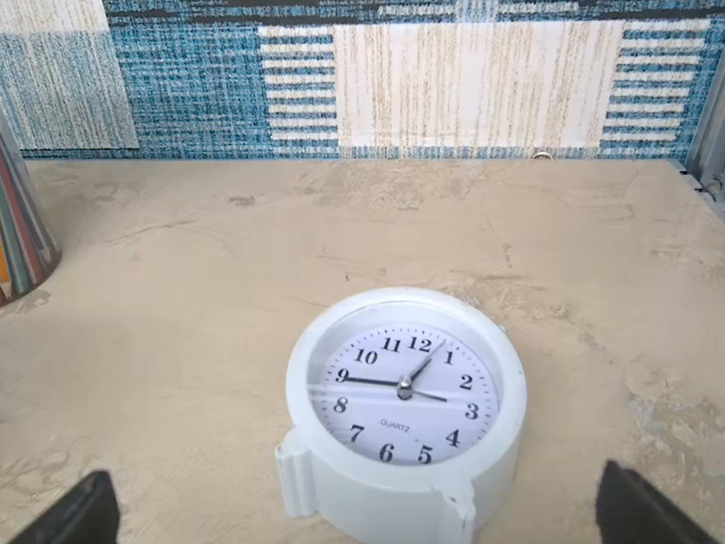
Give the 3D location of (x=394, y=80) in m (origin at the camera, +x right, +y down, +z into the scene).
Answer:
(0.030, -0.174, 0.468)

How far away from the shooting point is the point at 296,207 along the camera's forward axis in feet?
1.319

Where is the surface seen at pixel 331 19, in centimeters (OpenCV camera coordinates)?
(-2.9, -21.5, 43.5)

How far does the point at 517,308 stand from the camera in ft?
1.026

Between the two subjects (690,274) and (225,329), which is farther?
(690,274)

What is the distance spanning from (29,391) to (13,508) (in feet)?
0.213

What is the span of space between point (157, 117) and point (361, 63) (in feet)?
0.698

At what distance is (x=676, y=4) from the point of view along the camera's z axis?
1.338 feet

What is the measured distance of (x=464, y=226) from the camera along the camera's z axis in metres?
0.381

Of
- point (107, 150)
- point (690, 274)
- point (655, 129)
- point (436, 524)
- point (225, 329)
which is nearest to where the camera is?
point (436, 524)

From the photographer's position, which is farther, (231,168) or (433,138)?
(433,138)

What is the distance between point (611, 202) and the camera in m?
0.400

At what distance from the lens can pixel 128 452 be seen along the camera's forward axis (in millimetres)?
244

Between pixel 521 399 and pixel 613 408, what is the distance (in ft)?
0.249

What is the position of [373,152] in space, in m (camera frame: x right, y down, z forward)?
(0.011, -0.116, 0.504)

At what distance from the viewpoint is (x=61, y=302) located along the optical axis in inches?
12.92

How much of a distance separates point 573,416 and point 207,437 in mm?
180

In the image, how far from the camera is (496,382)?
0.232 m

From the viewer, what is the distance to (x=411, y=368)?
0.248 metres

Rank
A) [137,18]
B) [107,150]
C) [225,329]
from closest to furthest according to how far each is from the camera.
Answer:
1. [225,329]
2. [137,18]
3. [107,150]

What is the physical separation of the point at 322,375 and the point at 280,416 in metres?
0.035

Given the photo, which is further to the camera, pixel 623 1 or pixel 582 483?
pixel 623 1

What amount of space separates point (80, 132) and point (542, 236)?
460 mm
